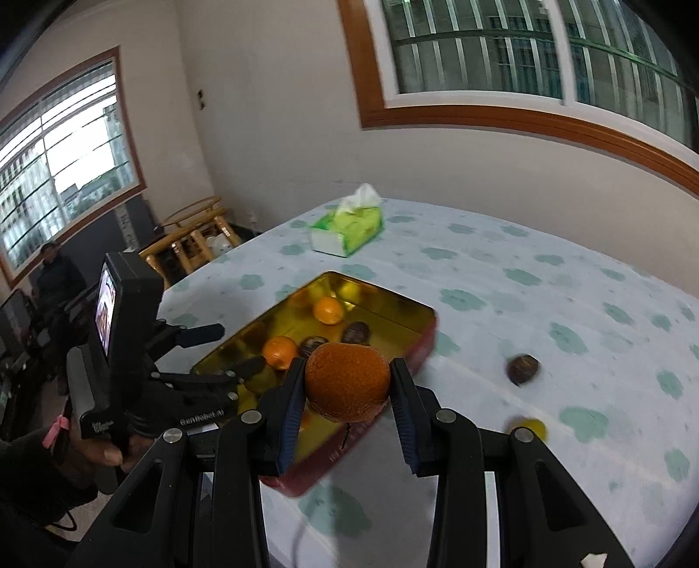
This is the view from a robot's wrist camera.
What's the distance to the gold tin tray at (393, 306) from the camera position (cm)? -> 32.3
How far from point (496, 116) is the gold tin tray at (393, 306) (cm)? -> 68.2
Compare the orange mandarin at (347, 382) with point (139, 218): which one is closer to the camera? -> orange mandarin at (347, 382)
Checking: how far is point (190, 146) from my camera right now (cm)? -> 208.8
